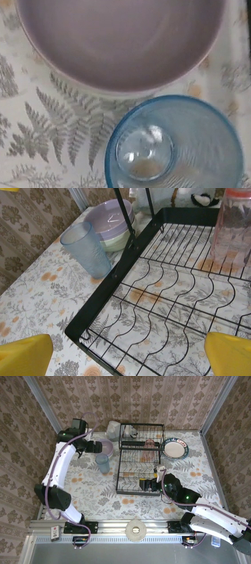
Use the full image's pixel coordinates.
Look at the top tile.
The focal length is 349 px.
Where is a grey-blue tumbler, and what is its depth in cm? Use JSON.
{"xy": [174, 163], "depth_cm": 33.7}
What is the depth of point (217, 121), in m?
0.212
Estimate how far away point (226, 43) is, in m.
0.351
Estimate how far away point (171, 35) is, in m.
0.302
